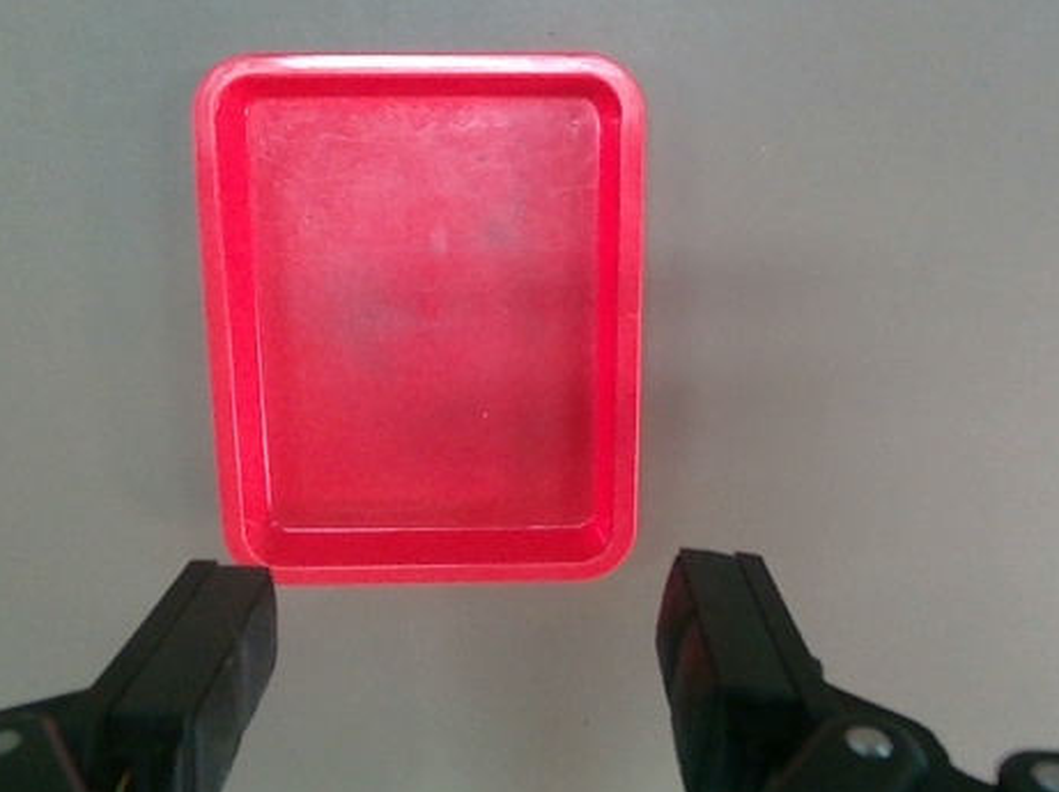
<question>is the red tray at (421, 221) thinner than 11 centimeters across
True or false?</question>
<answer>false</answer>
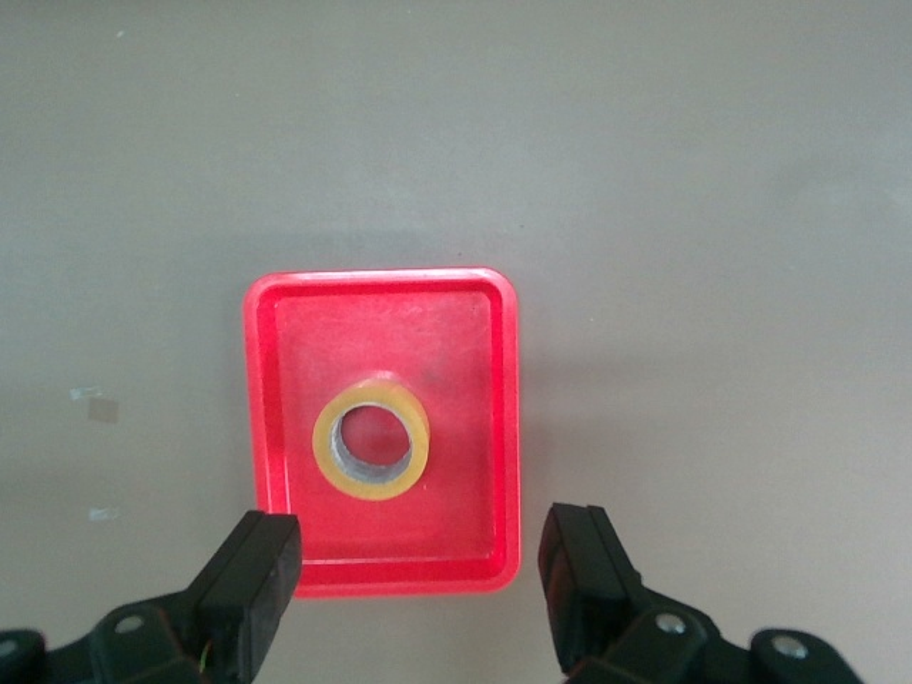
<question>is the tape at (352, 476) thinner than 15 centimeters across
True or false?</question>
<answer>true</answer>
